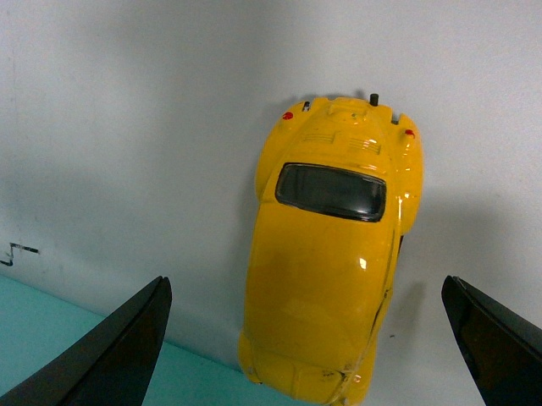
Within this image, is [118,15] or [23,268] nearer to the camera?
[118,15]

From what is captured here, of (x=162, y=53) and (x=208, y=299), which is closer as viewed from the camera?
(x=162, y=53)

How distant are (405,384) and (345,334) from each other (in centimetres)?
6.1

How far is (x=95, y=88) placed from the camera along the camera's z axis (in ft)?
0.431

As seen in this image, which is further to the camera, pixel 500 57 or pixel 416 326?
pixel 416 326

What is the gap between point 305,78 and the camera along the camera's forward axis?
107 mm

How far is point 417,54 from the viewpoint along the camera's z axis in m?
0.097

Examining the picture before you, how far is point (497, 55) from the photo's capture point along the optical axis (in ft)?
0.298

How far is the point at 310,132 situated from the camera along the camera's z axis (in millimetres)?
88

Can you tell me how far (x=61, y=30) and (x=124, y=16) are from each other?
2.9 cm

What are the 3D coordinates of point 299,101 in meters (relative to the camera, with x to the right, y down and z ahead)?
(0.009, -0.035, 0.110)

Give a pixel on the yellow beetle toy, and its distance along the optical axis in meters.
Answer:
[334, 253], 0.079 meters

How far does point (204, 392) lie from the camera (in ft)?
0.451

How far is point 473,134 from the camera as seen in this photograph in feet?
0.318

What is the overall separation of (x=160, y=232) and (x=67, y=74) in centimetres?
7.3

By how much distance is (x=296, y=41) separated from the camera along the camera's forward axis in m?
0.105

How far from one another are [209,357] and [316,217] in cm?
10.2

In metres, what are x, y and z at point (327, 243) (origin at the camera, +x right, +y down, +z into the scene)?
(0.013, 0.008, 0.079)
